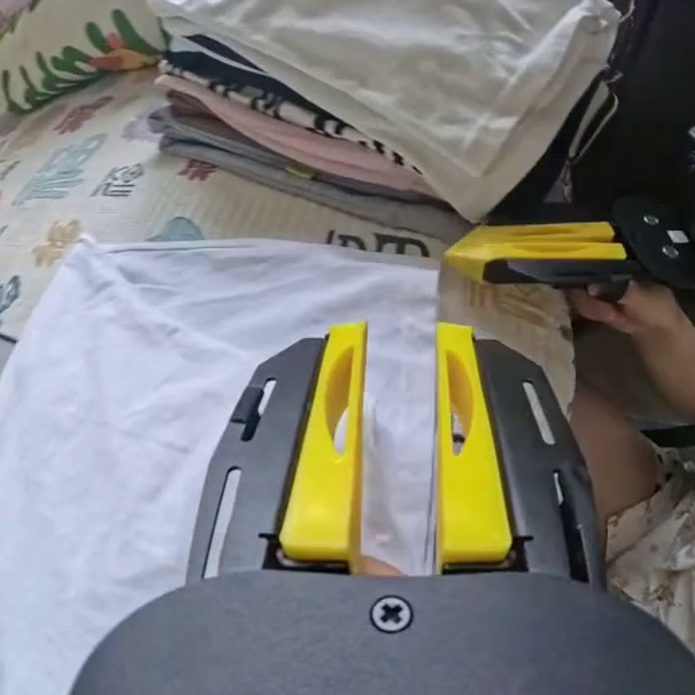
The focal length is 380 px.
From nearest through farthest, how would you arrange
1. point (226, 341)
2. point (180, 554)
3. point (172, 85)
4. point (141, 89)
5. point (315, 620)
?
point (315, 620)
point (180, 554)
point (226, 341)
point (172, 85)
point (141, 89)

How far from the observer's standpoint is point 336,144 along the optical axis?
32.9cm

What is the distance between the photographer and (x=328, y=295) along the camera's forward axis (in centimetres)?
31.5

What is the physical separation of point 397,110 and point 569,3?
0.738 ft

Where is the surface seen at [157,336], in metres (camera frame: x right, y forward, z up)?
(-0.163, 0.304, 0.008)

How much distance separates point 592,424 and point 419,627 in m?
0.578

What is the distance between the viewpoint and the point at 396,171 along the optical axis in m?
0.313

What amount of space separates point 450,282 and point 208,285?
0.714 ft

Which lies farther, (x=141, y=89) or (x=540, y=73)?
(x=141, y=89)

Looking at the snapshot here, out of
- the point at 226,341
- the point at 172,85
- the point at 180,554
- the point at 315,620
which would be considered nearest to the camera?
the point at 315,620

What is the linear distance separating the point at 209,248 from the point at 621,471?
643mm

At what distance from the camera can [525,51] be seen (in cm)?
23.0

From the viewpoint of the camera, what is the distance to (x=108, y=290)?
1.102ft

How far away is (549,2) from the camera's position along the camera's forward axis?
225 mm

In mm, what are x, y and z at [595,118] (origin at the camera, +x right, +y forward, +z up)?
(324, 372, 307)

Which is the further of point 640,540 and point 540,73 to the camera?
point 640,540

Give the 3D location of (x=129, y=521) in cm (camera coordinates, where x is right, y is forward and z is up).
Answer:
(-15.8, 23.2, -12.3)

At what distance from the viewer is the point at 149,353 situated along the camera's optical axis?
0.295 m

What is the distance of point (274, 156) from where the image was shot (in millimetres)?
384

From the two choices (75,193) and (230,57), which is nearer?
(230,57)

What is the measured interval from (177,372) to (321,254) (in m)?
0.159

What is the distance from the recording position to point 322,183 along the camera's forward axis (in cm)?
37.3

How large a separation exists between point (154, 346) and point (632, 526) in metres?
0.690
